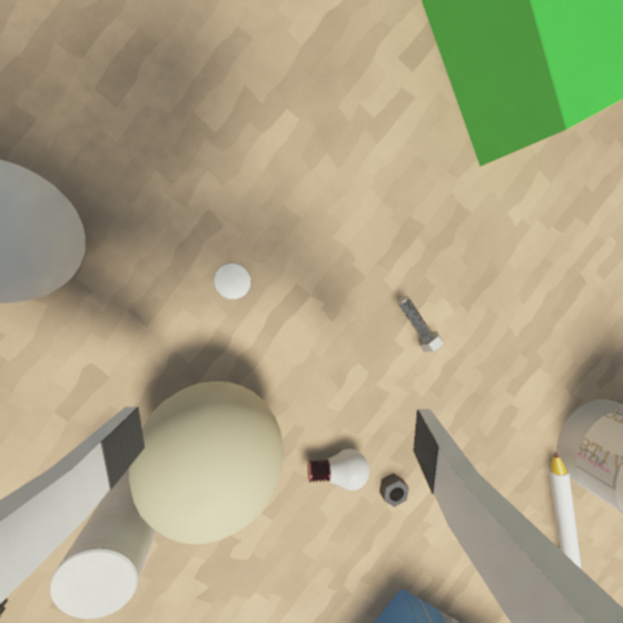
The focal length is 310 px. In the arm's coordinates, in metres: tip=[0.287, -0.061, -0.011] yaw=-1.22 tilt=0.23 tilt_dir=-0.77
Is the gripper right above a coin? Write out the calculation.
Coin: at (231, 280)
Going straight down, the gripper lands at: (267, 366)
Error right in the picture ≈ -0.018 m
Error up in the picture ≈ 0.049 m
Picture right, in the arm's axes = (cos(yaw), sin(yaw)) = (cos(-1.22), sin(-1.22)) = (0.344, -0.939)
Picture up, in the arm's axes = (-sin(yaw), cos(yaw)) = (0.939, 0.344)
Move = error right × picture right + error up × picture up = -0.018 × (0.344, -0.939) + 0.049 × (0.939, 0.344) = (0.040, 0.034) m
Target = tip + move = (0.287, -0.061) + (0.040, 0.034) = (0.327, -0.027) m
Length of the move = √(0.040² + 0.034²) = 0.052 m
Lined up (within 0.02 m)? 0.052 ≥ 0.02, so no
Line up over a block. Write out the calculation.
Block: at (527, 66)
Going straight down, the gripper lands at: (267, 366)
Error right in the picture ≈ 0.113 m
Error up in the picture ≈ 0.143 m
Picture right, in the arm's axes = (cos(yaw), sin(yaw)) = (cos(-1.22), sin(-1.22)) = (0.344, -0.939)
Picture up, in the arm's axes = (-sin(yaw), cos(yaw)) = (0.939, 0.344)
Move = error right × picture right + error up × picture up = 0.113 × (0.344, -0.939) + 0.143 × (0.939, 0.344) = (0.173, -0.057) m
Target = tip + move = (0.287, -0.061) + (0.173, -0.057) = (0.460, -0.118) m
Length of the move = √(0.173² + (-0.057)²) = 0.182 m
Lined up before moving (within 0.02 m)? 0.182 ≥ 0.02, so no
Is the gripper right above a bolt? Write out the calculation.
Bolt: at (419, 326)
Going straight down, the gripper lands at: (267, 366)
Error right in the picture ≈ 0.089 m
Error up in the picture ≈ 0.022 m
Picture right, in the arm's axes = (cos(yaw), sin(yaw)) = (cos(-1.22), sin(-1.22)) = (0.344, -0.939)
Picture up, in the arm's axes = (-sin(yaw), cos(yaw)) = (0.939, 0.344)
Move = error right × picture right + error up × picture up = 0.089 × (0.344, -0.939) + 0.022 × (0.939, 0.344) = (0.051, -0.076) m
Target = tip + move = (0.287, -0.061) + (0.051, -0.076) = (0.338, -0.137) m
Length of the move = √(0.051² + (-0.076)²) = 0.092 m
Lined up (within 0.02 m)? 0.092 ≥ 0.02, so no
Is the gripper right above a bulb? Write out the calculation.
Bulb: at (340, 470)
Going straight down, the gripper lands at: (267, 366)
Error right in the picture ≈ 0.039 m
Error up in the picture ≈ -0.058 m
Picture right, in the arm's axes = (cos(yaw), sin(yaw)) = (cos(-1.22), sin(-1.22)) = (0.344, -0.939)
Picture up, in the arm's axes = (-sin(yaw), cos(yaw)) = (0.939, 0.344)
Move = error right × picture right + error up × picture up = 0.039 × (0.344, -0.939) + (-0.058) × (0.939, 0.344) = (-0.041, -0.057) m
Target = tip + move = (0.287, -0.061) + (-0.041, -0.057) = (0.246, -0.118) m
Length of the move = √((-0.041)² + (-0.057)²) = 0.070 m
Lined up (within 0.02 m)? 0.070 ≥ 0.02, so no
